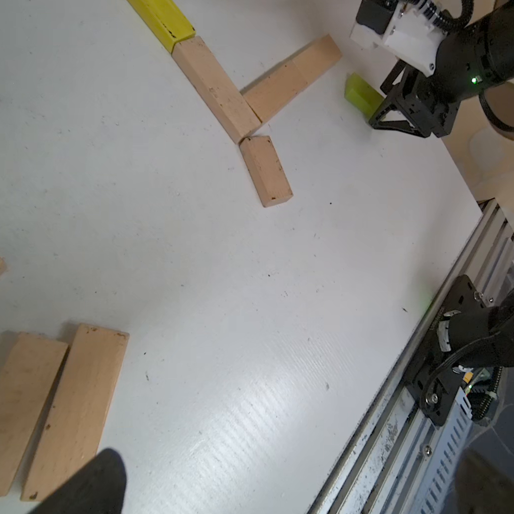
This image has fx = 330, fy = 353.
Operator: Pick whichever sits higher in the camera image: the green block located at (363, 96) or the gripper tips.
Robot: The green block located at (363, 96).
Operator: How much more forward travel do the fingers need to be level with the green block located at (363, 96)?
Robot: About 403 mm.
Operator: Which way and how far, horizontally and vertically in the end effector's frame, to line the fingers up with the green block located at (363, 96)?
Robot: Right: 92 mm; up: 90 mm.
